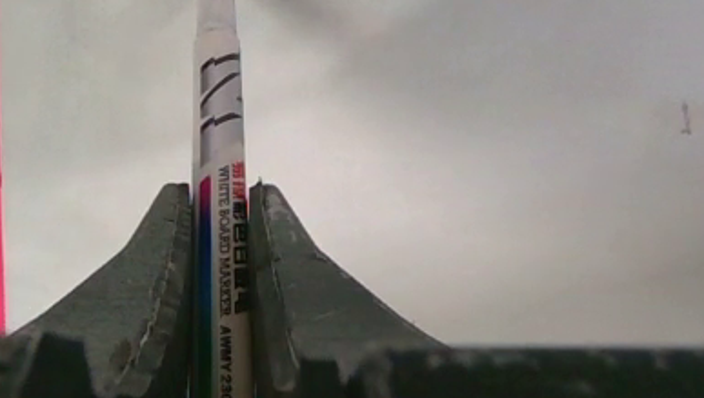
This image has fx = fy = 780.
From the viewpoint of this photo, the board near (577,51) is 20 cm away.
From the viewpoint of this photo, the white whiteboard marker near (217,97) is 14 cm away.
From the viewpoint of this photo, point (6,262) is 26 cm away.
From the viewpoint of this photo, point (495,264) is 25 cm away.
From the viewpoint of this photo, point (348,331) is 8 cm away.
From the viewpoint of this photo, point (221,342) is 11 cm away.
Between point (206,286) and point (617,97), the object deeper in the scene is point (617,97).
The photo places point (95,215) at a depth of 24 cm.
